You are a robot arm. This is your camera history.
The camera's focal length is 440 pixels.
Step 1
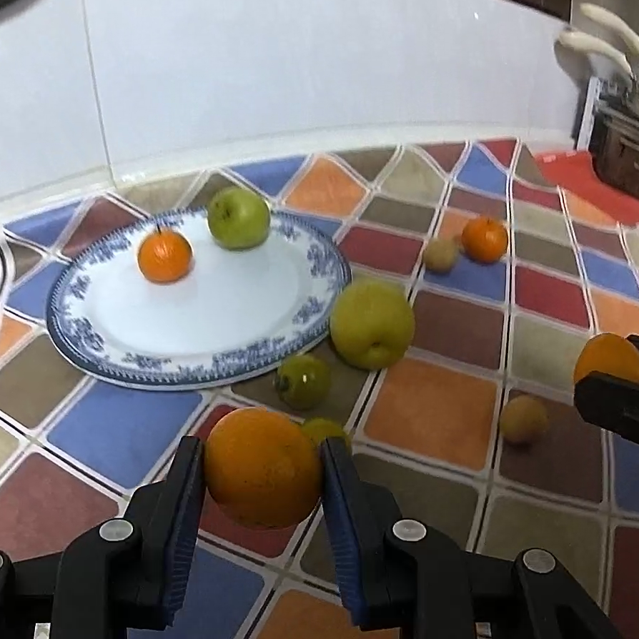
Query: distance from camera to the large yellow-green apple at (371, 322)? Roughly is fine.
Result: 23 cm
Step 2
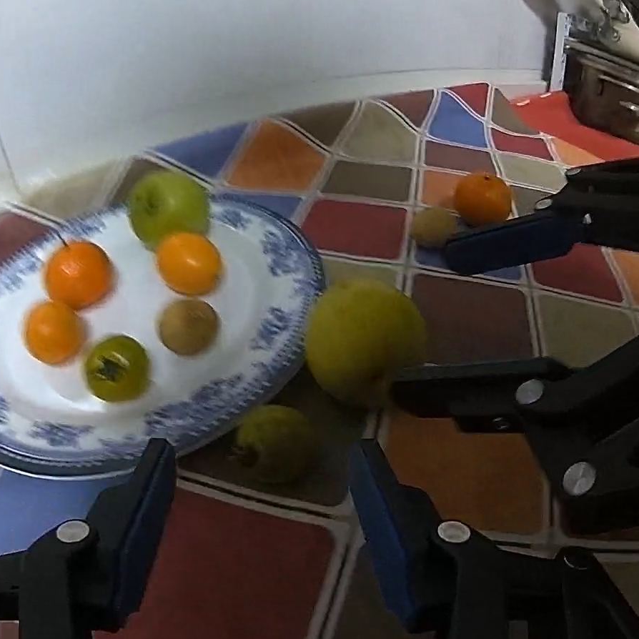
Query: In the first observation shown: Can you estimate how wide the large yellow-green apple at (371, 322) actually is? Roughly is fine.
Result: 5 cm
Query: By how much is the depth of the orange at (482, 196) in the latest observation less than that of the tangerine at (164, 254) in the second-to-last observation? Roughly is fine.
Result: 6 cm
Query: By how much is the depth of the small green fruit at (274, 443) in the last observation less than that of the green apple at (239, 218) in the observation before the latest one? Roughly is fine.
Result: 18 cm
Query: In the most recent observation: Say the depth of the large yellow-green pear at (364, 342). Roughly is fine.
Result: 15 cm
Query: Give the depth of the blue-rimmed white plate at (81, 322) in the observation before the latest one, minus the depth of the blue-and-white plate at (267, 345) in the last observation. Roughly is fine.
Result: 9 cm
